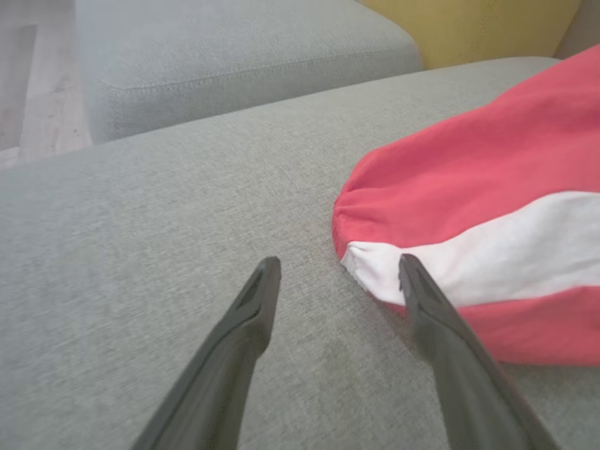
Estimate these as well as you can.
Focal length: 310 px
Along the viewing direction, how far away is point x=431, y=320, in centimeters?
It's 7.3 cm away.
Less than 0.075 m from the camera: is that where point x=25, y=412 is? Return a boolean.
false
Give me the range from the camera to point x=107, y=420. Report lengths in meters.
Its depth is about 0.111 m.
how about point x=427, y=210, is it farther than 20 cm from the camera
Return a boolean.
false
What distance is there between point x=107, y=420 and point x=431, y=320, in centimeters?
Straight line: 11.8 cm.
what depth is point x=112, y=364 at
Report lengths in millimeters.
It's 124 mm away.
